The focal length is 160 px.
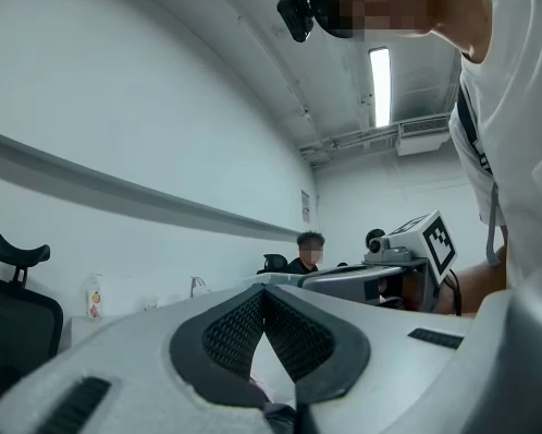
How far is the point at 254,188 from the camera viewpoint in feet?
5.270

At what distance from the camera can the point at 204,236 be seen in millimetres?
1228

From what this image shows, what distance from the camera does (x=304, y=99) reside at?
198.9 cm

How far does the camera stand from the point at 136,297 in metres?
0.750

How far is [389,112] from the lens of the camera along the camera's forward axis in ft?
5.354

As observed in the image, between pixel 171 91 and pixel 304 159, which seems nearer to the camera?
pixel 171 91

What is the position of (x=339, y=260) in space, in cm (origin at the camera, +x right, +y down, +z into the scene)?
(130.0, 83.1, 303.0)

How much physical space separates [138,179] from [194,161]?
1.335 ft

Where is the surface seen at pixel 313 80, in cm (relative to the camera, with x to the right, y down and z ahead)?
(59.8, -180.8, 176.6)

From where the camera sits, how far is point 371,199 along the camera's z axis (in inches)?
114.58

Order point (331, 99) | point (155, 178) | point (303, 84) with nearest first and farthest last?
point (155, 178) < point (303, 84) < point (331, 99)

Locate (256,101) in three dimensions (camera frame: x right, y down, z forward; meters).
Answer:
(-0.177, -1.478, 1.837)

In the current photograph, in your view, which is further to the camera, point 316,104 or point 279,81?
point 316,104

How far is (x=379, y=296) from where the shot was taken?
0.137 m

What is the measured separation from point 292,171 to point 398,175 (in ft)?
7.002

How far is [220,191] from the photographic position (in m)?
1.220

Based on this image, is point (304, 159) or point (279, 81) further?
point (304, 159)

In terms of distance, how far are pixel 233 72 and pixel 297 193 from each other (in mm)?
1897

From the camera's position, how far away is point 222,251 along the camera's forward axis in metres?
1.378

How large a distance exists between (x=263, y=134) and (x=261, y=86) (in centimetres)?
65.7

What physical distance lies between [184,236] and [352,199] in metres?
3.037

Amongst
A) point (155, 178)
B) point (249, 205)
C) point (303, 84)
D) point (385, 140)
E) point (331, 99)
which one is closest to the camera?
point (155, 178)

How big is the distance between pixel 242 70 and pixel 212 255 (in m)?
2.042
